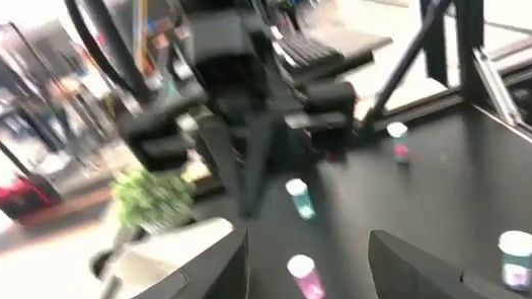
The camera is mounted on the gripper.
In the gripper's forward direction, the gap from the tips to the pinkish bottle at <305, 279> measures 22 centimeters.
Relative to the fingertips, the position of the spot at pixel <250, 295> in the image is lower.
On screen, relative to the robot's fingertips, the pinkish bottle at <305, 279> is lower.
